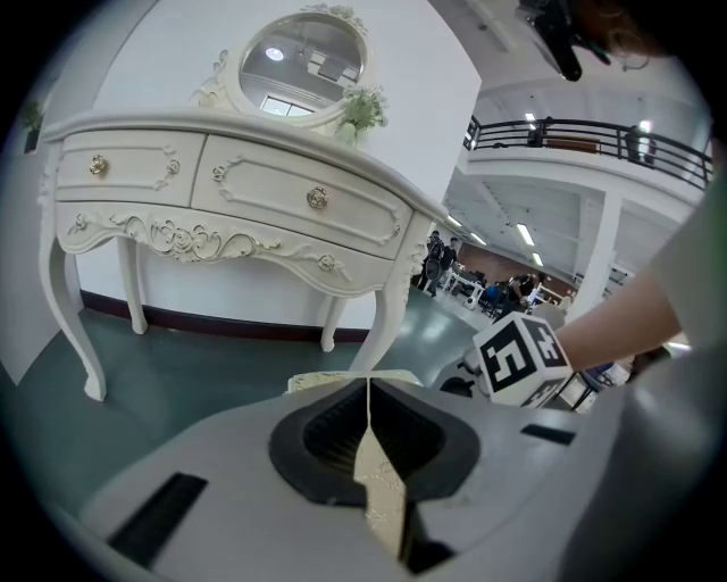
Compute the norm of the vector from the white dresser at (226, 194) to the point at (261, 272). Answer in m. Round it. 0.53 metres
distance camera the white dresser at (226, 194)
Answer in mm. 203 millimetres
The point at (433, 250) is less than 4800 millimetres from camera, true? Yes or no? yes
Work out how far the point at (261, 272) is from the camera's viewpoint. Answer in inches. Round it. 27 inches
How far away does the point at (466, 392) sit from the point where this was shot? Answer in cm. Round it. 19 centimetres
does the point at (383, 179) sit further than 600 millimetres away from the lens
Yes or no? no
